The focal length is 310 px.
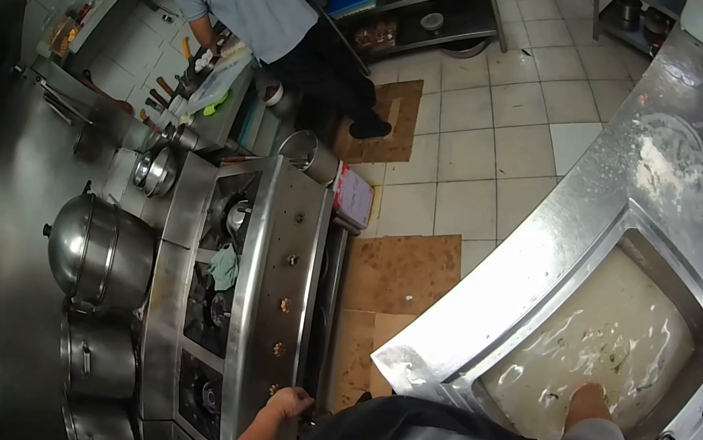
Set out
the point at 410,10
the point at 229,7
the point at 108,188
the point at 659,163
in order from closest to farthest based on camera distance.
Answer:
1. the point at 659,163
2. the point at 229,7
3. the point at 108,188
4. the point at 410,10

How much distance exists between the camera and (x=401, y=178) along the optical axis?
1.621 m

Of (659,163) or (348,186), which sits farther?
(348,186)

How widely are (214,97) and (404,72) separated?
129.5 cm

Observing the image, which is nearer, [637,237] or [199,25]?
[637,237]

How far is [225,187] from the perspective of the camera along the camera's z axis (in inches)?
46.10

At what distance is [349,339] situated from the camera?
4.853 feet

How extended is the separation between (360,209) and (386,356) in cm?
108.4

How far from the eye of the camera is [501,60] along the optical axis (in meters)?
1.549

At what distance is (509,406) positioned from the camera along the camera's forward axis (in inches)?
18.79

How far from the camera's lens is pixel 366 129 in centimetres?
184.7

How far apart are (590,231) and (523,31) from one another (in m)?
1.830

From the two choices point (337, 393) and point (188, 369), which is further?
point (337, 393)

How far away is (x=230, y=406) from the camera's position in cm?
80.9

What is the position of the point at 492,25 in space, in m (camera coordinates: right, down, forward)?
(0.862, -1.227, 1.503)

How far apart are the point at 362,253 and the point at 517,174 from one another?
877 millimetres

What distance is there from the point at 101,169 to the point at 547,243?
170.9 centimetres

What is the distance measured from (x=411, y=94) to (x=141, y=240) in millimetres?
1671

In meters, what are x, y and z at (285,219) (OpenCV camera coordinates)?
(-0.233, -0.002, 1.071)

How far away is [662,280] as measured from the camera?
358 mm

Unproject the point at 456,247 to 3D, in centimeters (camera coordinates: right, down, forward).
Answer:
(48.5, 13.1, 137.2)

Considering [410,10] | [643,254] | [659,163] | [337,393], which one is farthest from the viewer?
[410,10]

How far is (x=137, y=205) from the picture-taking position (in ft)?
3.973
